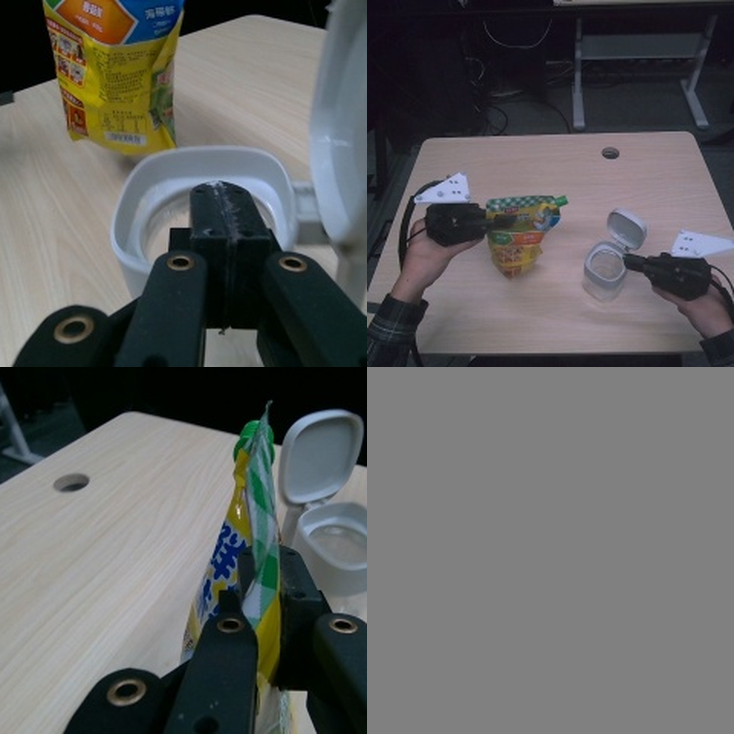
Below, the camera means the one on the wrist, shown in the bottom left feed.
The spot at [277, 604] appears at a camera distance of 8 centimeters.
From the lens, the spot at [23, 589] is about 37 centimeters away.
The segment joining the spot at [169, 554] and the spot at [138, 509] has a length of 10 centimeters.
